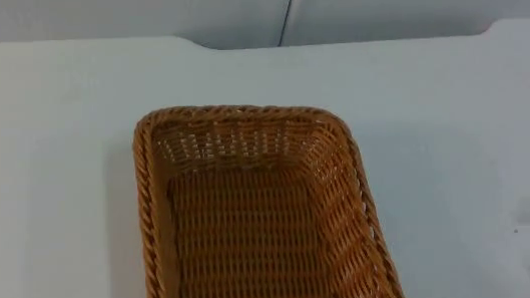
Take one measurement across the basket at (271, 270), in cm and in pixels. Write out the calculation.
Real size ≈ 18.3 cm
Opposite edges: (147, 285), (392, 265)
Size in the image = √((392 - 147)² + (285 - 265)²) = 246 px
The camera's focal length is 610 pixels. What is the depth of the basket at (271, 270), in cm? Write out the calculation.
Distance from the camera = focal length · real size / size in the image = 610 · 18.3 / 246 = 45.4 cm
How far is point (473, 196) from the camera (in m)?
0.593
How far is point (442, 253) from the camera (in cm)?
54.8
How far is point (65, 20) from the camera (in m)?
0.640
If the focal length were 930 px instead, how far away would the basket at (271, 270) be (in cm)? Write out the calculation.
Distance from the camera = focal length · real size / size in the image = 930 · 18.3 / 246 = 69.2 cm
